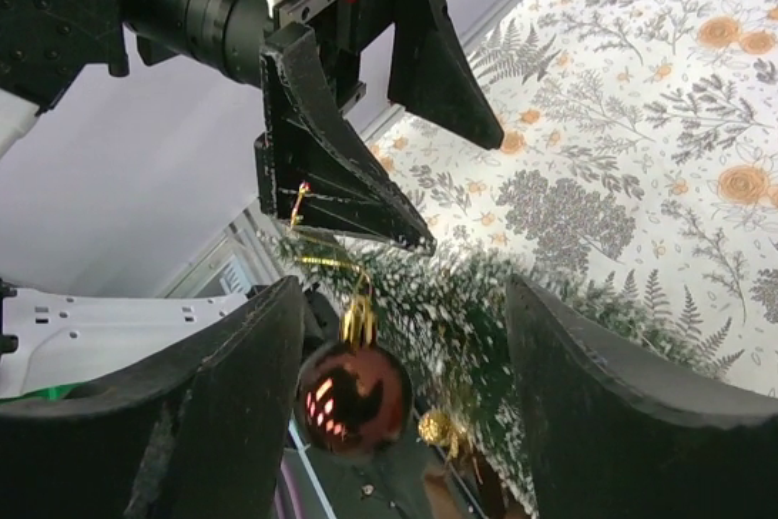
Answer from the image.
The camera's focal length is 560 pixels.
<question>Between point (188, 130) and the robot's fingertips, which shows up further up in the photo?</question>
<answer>Point (188, 130).</answer>
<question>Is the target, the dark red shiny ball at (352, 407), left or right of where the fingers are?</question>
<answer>Left.</answer>
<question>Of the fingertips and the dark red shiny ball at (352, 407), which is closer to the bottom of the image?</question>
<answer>The dark red shiny ball at (352, 407).</answer>
